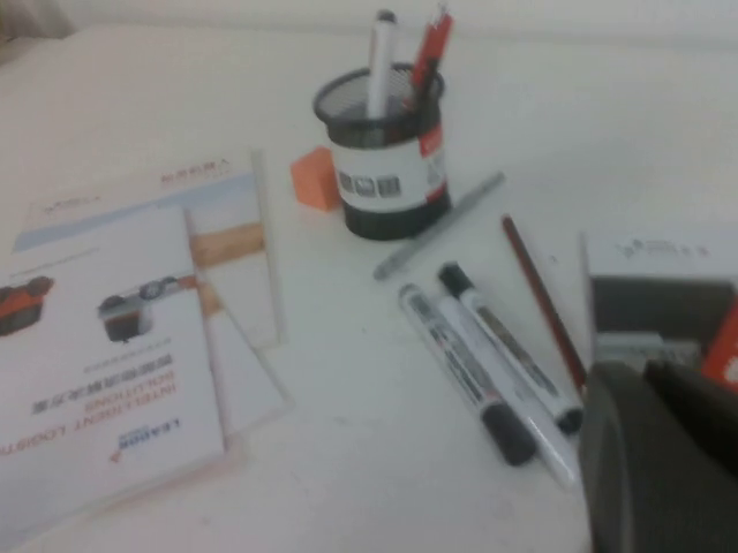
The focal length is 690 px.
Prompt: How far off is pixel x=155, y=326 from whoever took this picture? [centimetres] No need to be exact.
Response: around 50 centimetres

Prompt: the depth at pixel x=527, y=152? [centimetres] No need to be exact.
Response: around 60 centimetres

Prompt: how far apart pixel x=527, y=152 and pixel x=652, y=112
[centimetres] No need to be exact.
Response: around 12 centimetres

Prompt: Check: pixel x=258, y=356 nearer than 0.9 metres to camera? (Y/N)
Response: Y

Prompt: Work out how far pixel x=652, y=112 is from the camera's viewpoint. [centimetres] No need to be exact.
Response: around 61 centimetres

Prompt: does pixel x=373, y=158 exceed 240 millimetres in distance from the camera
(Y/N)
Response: Y

